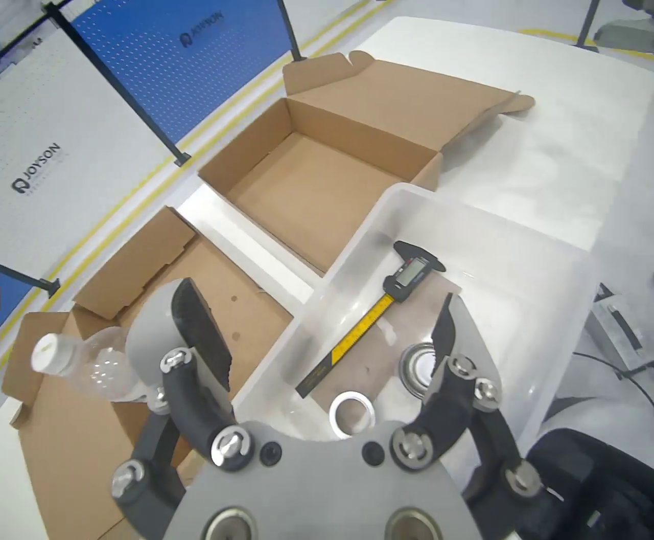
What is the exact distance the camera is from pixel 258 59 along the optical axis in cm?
205.2

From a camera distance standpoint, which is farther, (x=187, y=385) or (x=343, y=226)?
(x=343, y=226)

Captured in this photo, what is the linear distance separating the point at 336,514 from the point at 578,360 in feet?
3.80

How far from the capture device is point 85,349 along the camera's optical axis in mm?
186

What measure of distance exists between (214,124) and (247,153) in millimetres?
2151

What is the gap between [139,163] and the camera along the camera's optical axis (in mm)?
1871

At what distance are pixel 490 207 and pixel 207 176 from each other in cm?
44.8

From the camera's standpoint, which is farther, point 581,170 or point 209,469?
point 581,170

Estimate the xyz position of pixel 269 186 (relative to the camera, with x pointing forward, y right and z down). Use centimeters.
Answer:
(44.3, -9.6, -17.0)

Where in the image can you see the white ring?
(333, 415)

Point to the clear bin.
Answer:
[511, 241]

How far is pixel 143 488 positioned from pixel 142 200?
2403mm

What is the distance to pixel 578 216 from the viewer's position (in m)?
0.29

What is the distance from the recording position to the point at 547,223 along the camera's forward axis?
11.77 inches

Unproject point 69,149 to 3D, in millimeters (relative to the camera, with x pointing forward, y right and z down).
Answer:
(1510, -1706, -886)

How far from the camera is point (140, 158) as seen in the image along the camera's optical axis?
185.5 centimetres

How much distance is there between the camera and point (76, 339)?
185 mm

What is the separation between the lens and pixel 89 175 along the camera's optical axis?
167.1cm

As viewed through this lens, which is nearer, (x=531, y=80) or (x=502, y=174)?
(x=502, y=174)
